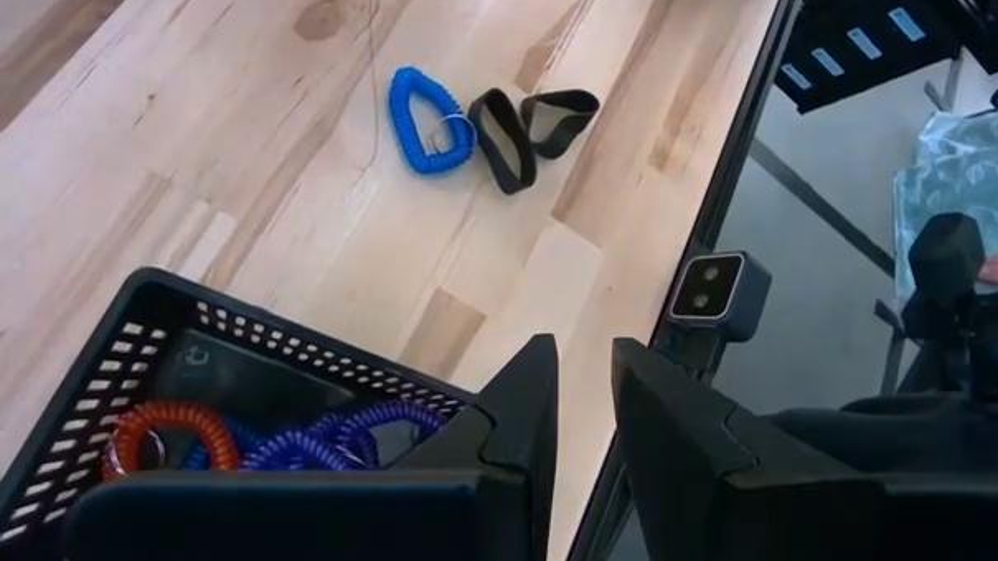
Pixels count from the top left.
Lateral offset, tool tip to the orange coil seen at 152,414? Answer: Left: 159 millimeters
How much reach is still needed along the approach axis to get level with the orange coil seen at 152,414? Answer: 78 millimeters
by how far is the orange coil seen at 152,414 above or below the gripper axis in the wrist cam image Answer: Down: 68 millimeters
